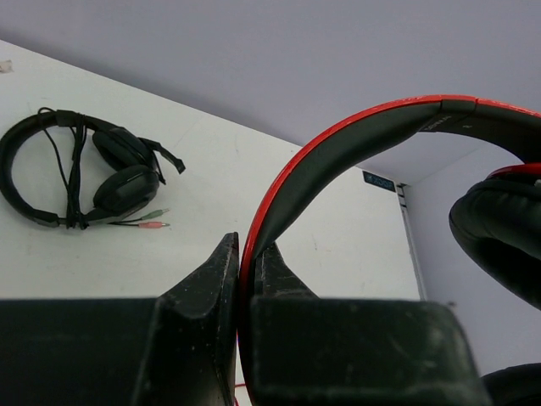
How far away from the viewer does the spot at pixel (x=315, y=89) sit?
About 609 mm.

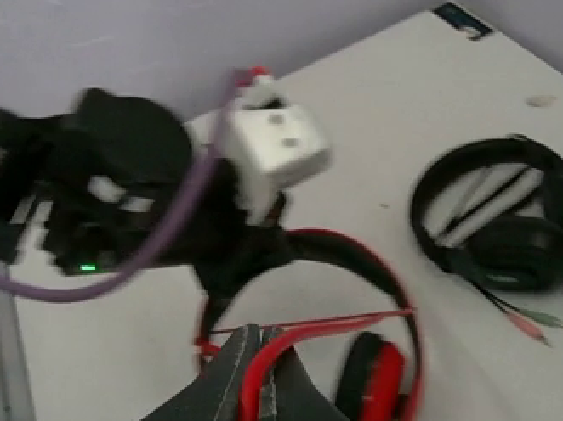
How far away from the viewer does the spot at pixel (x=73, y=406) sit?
About 644 mm.

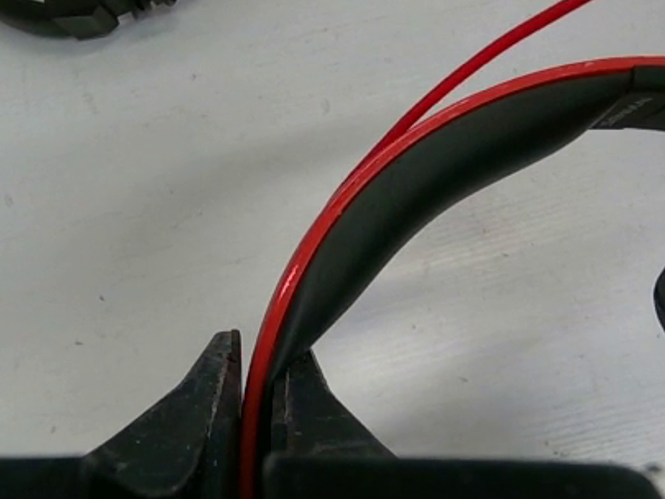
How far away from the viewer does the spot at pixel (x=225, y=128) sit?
About 327 mm.

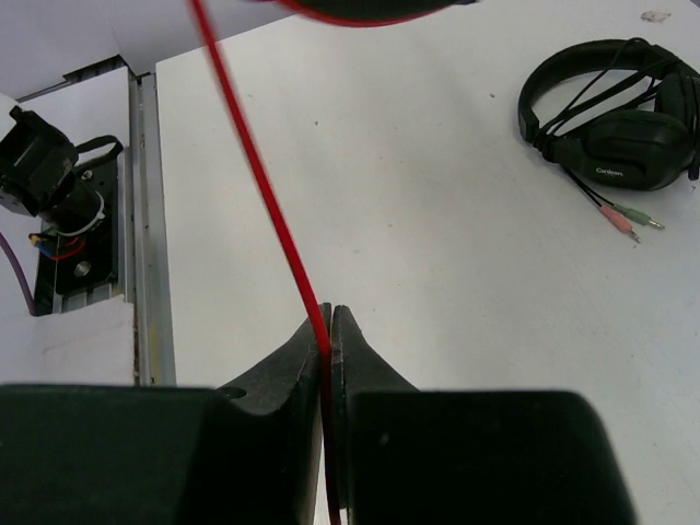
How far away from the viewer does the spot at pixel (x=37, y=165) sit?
About 413 mm.

